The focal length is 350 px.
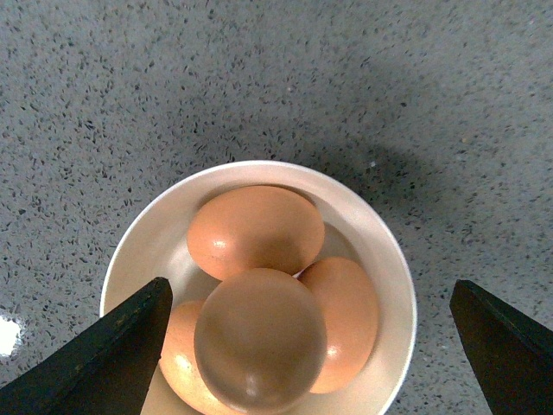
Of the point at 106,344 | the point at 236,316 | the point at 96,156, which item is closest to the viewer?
the point at 106,344

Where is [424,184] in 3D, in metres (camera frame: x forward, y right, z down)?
(0.177, 0.076, -0.014)

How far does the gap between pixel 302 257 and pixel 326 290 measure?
0.054 feet

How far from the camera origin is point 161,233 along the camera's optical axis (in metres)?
0.141

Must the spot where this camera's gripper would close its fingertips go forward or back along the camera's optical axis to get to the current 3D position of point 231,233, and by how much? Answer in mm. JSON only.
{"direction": "forward", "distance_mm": 34}

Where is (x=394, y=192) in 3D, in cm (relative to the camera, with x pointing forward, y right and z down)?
(17.6, 6.0, -1.0)

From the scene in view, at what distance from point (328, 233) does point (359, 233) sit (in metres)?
0.020

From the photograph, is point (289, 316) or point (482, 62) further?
point (482, 62)

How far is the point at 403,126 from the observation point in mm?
177

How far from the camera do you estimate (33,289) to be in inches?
6.80

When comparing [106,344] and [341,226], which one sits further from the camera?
[341,226]

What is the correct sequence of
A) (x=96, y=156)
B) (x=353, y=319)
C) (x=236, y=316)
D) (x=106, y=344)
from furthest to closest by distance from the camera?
(x=96, y=156) > (x=353, y=319) > (x=236, y=316) > (x=106, y=344)

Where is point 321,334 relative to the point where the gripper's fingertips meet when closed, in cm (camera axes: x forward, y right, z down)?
(0.3, 0.6, 1.4)

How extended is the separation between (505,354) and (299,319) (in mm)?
51

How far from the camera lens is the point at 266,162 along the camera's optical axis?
12.8 centimetres

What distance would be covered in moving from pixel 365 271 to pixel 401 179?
57 mm

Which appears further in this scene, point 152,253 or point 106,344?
point 152,253

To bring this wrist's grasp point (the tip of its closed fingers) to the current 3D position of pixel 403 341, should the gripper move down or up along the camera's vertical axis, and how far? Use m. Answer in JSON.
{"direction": "down", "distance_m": 0.028}

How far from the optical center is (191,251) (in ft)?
0.474

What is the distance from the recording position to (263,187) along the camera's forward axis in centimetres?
14.1

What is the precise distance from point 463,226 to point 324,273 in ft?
0.284

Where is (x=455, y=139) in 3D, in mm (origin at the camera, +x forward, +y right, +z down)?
(178, 93, -38)

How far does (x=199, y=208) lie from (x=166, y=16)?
0.349ft

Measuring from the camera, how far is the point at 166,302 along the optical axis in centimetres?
9.8

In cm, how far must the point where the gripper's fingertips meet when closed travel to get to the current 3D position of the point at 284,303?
0.7

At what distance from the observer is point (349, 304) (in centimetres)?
13.6

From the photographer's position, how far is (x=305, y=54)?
176 mm
